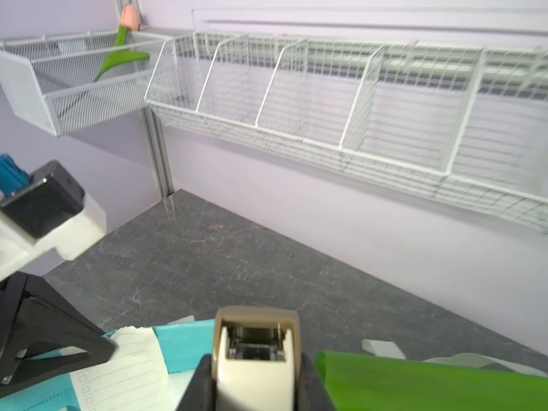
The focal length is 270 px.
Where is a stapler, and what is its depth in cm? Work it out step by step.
Location: (255, 386)
Endpoints: (215, 386), (298, 386)
Apparent size = 298 − 215 = 83 px
Actual size ≈ 2.4 cm
Distance from the camera = focal length × actual size ÷ apparent size = 270 × 2.4 ÷ 83 = 7.8 cm
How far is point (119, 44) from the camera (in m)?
0.57
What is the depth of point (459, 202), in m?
0.29
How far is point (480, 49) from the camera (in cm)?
32.6
